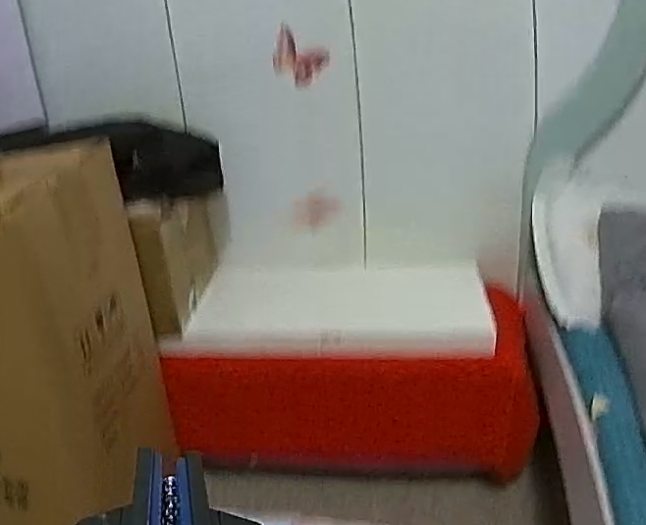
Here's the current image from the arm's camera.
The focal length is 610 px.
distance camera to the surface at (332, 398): 1.2m
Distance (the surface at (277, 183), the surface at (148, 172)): 0.4m
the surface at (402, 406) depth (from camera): 1.2m
